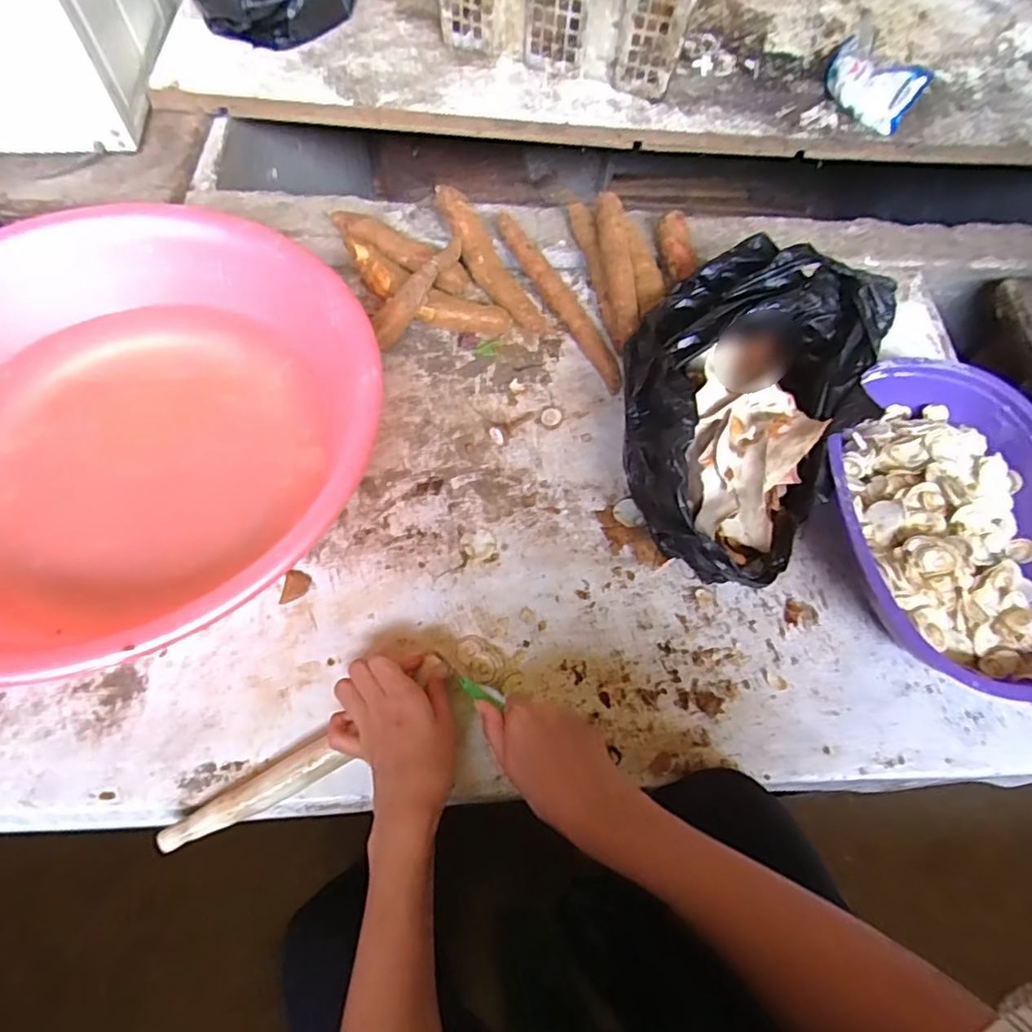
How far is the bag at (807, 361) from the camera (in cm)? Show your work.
Endpoints: (758, 233), (758, 587)
Actual span ≈ 31.8 cm
Apparent span = 587 − 233 = 354 px
Focal length ≈ 610 px
Distance from the camera = focal length × actual span / apparent span = 610 × 31.8 / 354 = 54.8 cm
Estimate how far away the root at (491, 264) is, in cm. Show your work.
Endpoints: (435, 186), (532, 333)
Actual span ≈ 18.9 cm
Apparent span = √((532 − 435)² + (333 − 186)²) = 176 px
Distance from the camera = focal length × actual span / apparent span = 610 × 18.9 / 176 = 65.5 cm
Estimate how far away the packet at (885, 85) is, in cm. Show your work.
Endpoints: (832, 58), (915, 102)
Actual span ≈ 11.8 cm
Apparent span = √((915 − 832)² + (102 − 58)²) = 94 px
Distance from the camera = focal length × actual span / apparent span = 610 × 11.8 / 94 = 76.6 cm
